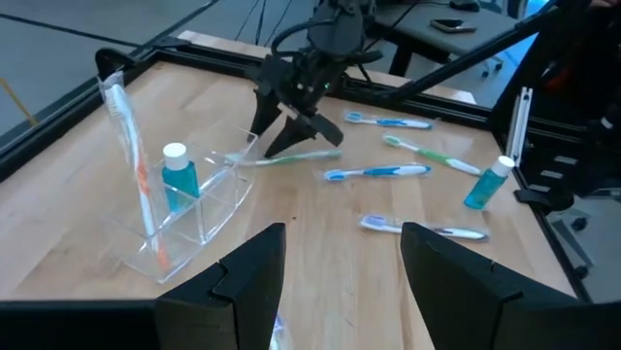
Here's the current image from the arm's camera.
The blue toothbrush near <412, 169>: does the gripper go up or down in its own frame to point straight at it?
down
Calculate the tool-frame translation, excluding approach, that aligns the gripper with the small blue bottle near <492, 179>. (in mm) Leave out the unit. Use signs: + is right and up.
240, -95
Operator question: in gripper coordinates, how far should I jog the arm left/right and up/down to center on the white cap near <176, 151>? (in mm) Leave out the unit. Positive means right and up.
-149, -27
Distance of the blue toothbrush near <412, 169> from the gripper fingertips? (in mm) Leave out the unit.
428
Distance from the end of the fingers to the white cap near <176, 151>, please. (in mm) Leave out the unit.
259
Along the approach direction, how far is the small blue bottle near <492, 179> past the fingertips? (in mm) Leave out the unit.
315
